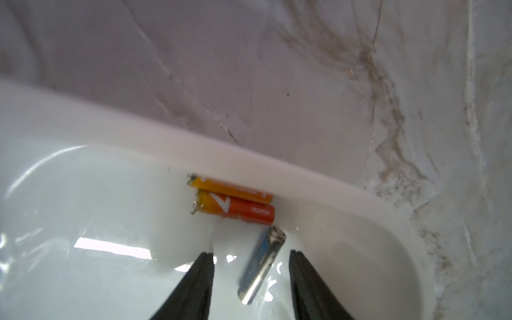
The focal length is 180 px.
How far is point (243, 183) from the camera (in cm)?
9.9
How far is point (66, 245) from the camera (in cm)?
8.0
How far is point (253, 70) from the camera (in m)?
0.09
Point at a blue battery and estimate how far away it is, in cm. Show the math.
Position in the image: (262, 265)
Edges: (240, 299), (280, 228)
Span in pixels = √((280 - 240)² + (299 - 228)²) = 81 px
True span ≈ 4.8 cm
Depth = focal length × true span / span in pixels = 180 × 4.8 / 81 = 10.7 cm
